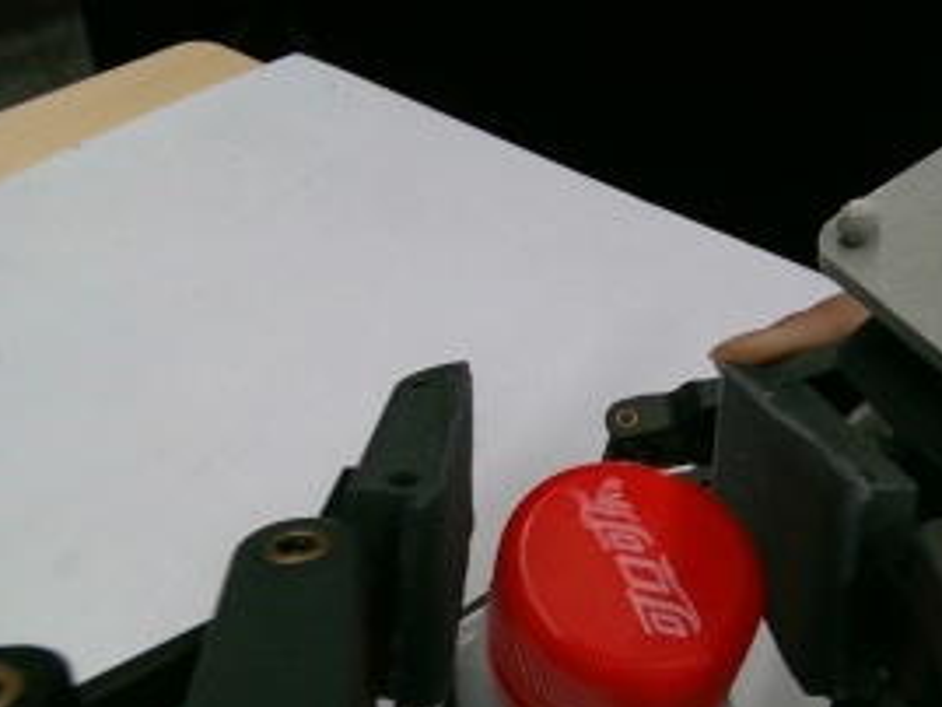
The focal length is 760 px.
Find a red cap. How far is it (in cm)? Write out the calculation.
Position in the image: (625, 614)
Opposite edges: (496, 577), (745, 660)
Size in pixels = sqrt((745 - 496)**2 + (660 - 577)**2) = 262 px
Actual size ~ 2.9 cm
Distance = focal length * actual size / size in pixels = 760 * 2.9 / 262 = 8.4 cm
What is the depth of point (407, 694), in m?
0.08
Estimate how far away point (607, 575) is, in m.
0.09
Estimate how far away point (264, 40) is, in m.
1.16
